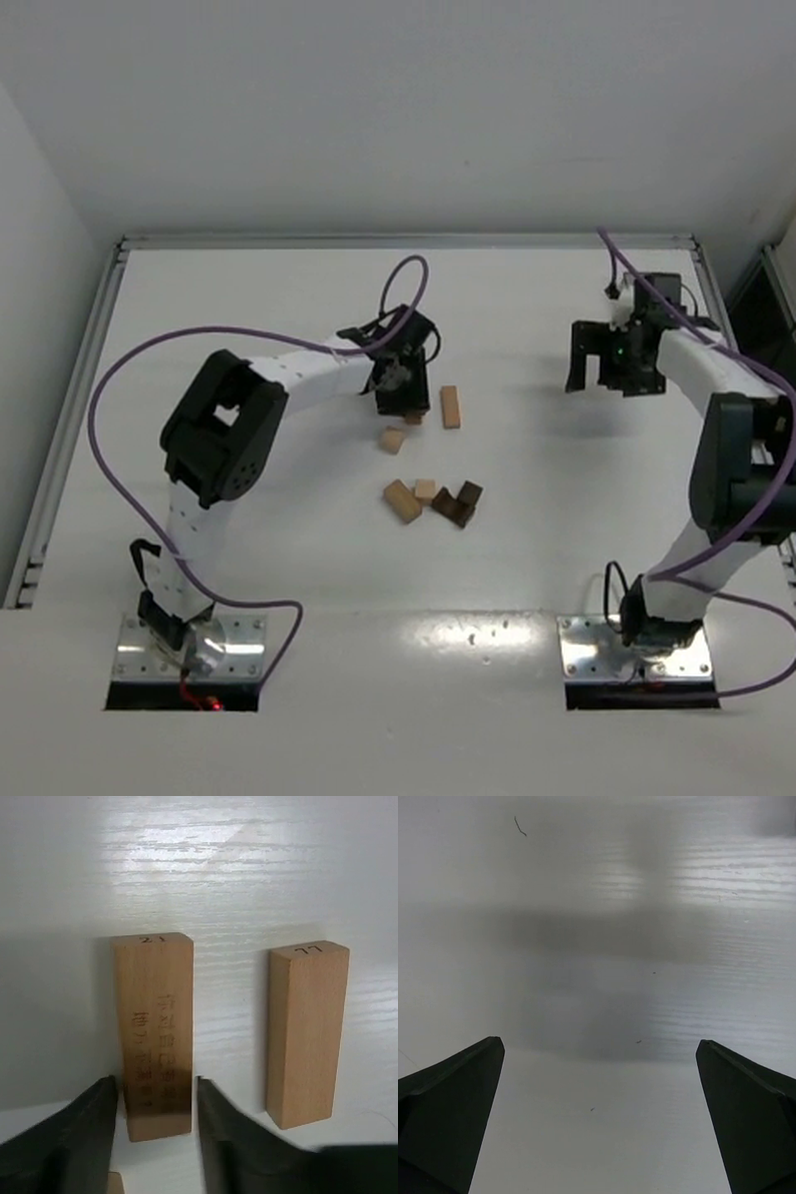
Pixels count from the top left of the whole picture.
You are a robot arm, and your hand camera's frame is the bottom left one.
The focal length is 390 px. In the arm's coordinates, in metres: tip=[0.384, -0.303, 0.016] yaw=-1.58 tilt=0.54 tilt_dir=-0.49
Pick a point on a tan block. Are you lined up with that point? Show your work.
Tan block: pixel (152, 1012)
Where the gripper would land: (153, 1085)
Error right in the image ≈ -0.002 m
Error up in the image ≈ 0.032 m
Image right, in the arm's axes = (cos(yaw), sin(yaw)) = (cos(-1.58), sin(-1.58)) = (-0.009, -1.000)
Image up, in the arm's axes = (-sin(yaw), cos(yaw)) = (1.000, -0.009)
Move = error right × image right + error up × image up = -0.002 × (-0.009, -1.000) + 0.032 × (1.000, -0.009) = (0.032, 0.002) m
New position = tip + move = (0.384, -0.303) + (0.032, 0.002) = (0.416, -0.301) m
Length of the move = √(0.032² + 0.002²) = 0.032 m
Lined up (within 0.02 m)? 0.032 ≥ 0.02, so no
